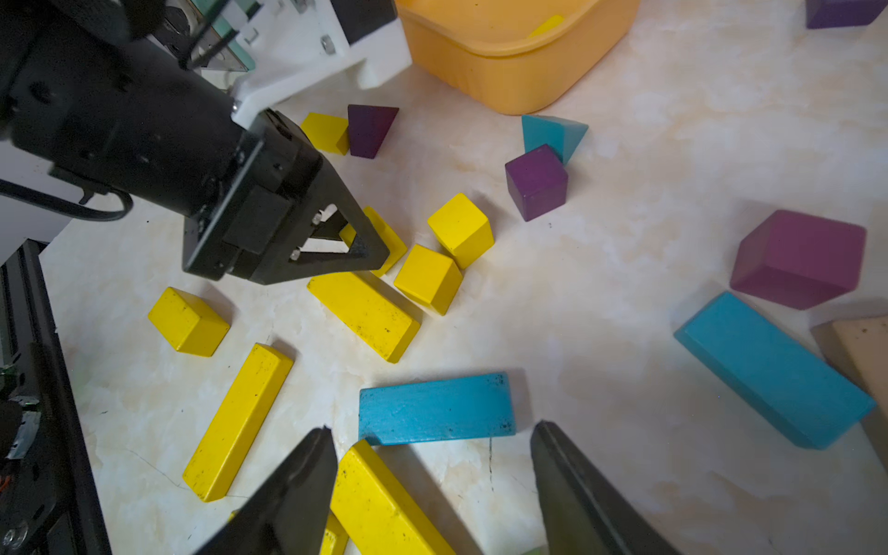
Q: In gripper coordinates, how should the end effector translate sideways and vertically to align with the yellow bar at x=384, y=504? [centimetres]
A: Left by 2.5 cm / down by 8.1 cm.
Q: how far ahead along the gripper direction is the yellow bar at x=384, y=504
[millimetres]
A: 27 mm.
